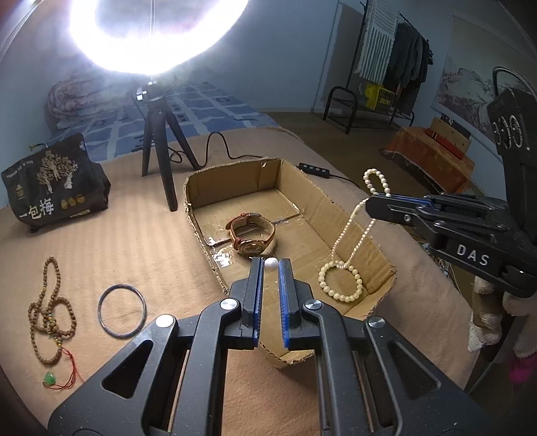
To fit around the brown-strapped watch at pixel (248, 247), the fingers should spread 58 millimetres.
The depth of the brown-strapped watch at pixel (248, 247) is 250 millimetres.
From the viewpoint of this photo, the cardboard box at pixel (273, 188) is 365 millimetres away.
